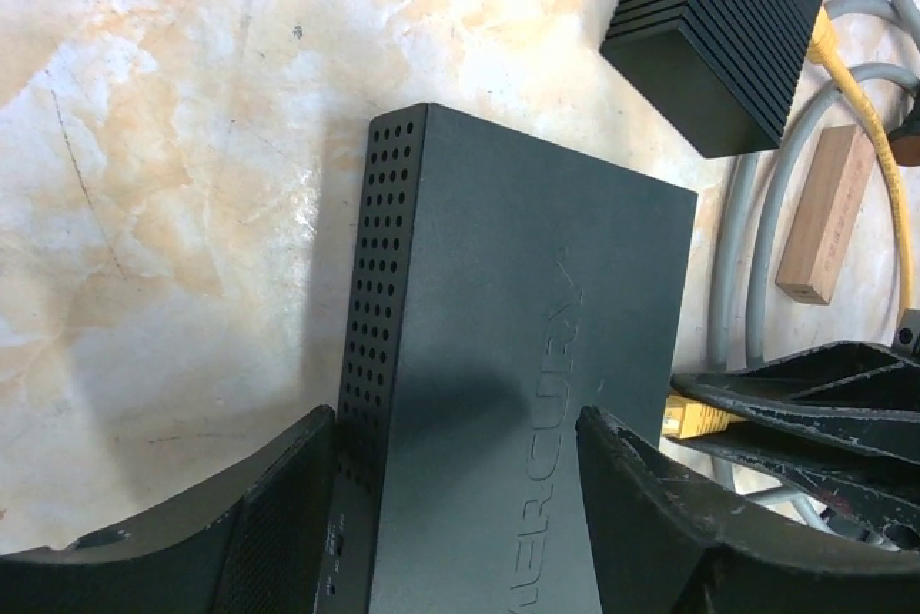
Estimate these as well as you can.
Carrying the wooden block at <837, 179> to the yellow plug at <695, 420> means a horizontal move to the left in the frame.
Vertical direction of the wooden block at <837, 179> from the yellow plug in the frame: up
